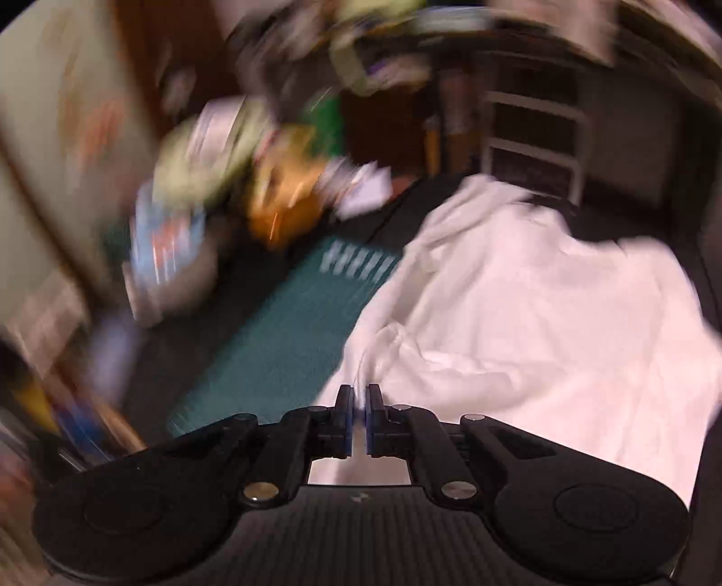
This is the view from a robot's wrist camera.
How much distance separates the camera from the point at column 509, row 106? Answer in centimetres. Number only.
107.0
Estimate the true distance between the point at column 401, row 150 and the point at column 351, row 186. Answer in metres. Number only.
1.089
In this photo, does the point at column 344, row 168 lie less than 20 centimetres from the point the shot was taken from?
no
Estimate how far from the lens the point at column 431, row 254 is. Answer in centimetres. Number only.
31.3
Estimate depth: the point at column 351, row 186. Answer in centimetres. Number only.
43.7
